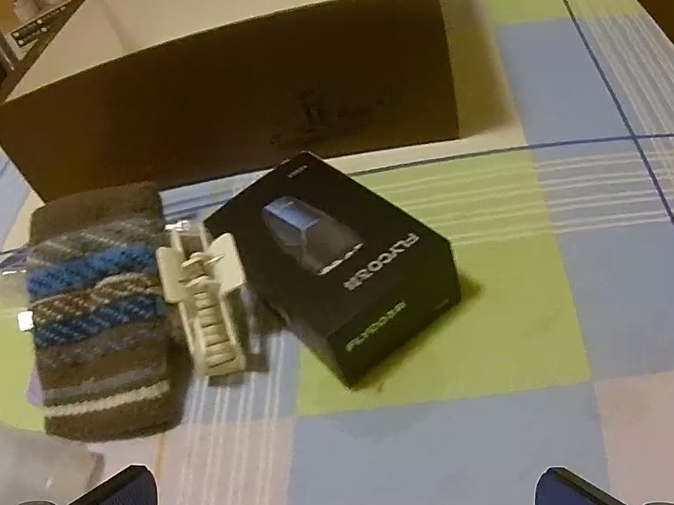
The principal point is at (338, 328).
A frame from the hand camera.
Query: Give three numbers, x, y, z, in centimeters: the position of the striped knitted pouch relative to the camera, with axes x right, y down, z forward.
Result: [-14.8, -3.4, 31.2]
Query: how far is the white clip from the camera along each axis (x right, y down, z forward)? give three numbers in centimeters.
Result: [-7.9, -3.4, 30.5]
